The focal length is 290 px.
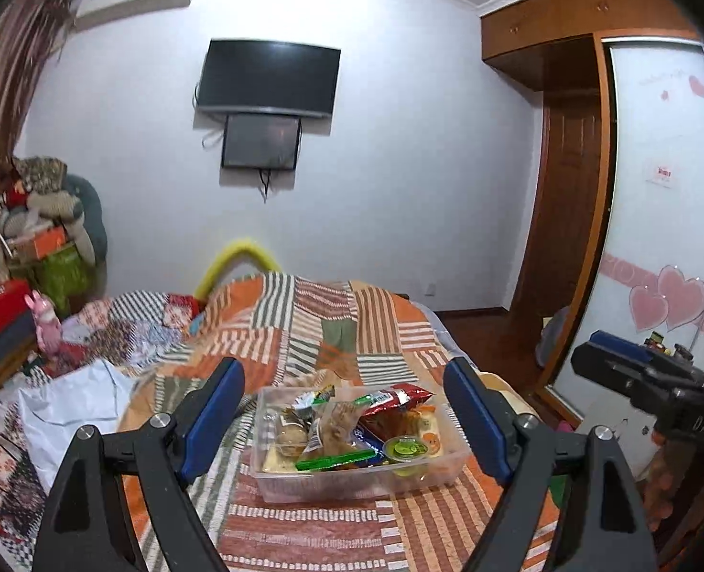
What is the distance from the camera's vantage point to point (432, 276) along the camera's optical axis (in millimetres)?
2038

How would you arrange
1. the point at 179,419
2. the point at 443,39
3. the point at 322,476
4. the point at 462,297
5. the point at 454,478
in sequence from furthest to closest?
the point at 462,297 → the point at 443,39 → the point at 454,478 → the point at 322,476 → the point at 179,419

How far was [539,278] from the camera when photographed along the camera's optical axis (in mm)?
1974

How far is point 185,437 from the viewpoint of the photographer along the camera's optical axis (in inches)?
2.59

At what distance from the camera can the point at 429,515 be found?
263 mm

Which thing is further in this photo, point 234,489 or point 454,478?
point 454,478

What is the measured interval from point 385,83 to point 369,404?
68.78 inches

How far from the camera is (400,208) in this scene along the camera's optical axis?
176.8cm

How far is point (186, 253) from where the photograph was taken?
4.779ft

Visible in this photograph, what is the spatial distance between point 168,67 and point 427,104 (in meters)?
1.570

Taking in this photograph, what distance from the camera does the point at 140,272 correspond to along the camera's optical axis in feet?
4.568

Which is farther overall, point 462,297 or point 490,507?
point 462,297

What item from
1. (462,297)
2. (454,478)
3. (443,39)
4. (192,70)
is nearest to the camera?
(454,478)

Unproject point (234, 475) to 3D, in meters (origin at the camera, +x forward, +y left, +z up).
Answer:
(0.302, 0.151, -0.247)

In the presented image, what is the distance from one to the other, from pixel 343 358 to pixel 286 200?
1.096 meters

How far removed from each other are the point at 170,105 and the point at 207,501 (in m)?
1.706

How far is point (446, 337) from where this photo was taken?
2.883ft

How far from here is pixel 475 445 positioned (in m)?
0.079

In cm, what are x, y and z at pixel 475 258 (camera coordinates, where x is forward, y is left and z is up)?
(210.4, -94.8, 20.6)

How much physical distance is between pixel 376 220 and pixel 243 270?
84.1 cm

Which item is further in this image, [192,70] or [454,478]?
[192,70]

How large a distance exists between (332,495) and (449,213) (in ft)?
6.228

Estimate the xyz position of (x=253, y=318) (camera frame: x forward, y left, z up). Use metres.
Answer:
(0.706, 0.248, -0.081)
